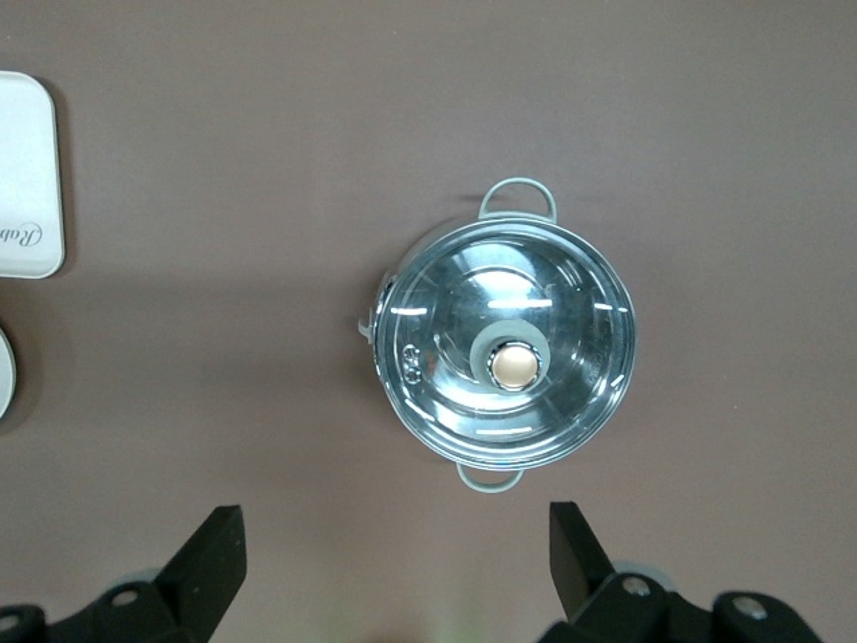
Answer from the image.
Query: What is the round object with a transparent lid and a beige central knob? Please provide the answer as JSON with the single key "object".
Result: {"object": "pot"}
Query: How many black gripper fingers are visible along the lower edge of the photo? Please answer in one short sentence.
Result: There are two black gripper fingers visible.
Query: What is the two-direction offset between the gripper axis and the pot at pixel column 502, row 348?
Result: 7.3 cm right and 0.6 cm up.
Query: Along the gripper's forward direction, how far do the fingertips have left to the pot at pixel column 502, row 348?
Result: 27.7 cm.
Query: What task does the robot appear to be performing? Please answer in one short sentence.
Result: The robot appears to be approaching a lidded pot to handle it.
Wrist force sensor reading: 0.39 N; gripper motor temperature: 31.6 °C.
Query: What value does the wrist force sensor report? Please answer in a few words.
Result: 0.39 N
